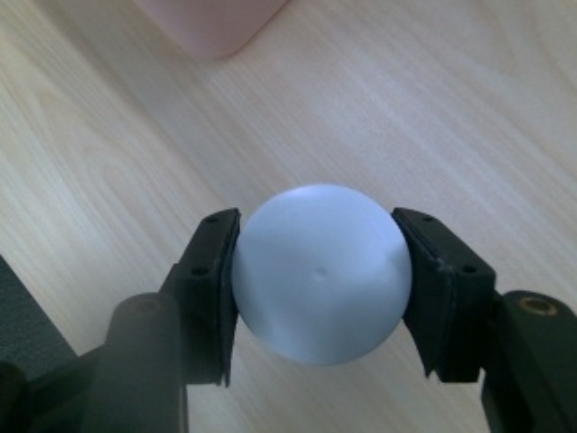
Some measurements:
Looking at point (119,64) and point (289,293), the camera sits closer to point (289,293).
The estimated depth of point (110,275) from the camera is 19 centimeters.
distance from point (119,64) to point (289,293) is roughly 16 centimeters
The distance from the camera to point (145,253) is 19 centimeters.
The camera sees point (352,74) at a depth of 18 centimeters.
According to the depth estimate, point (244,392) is 19 centimeters from the camera.
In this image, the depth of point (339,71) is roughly 18 centimeters.
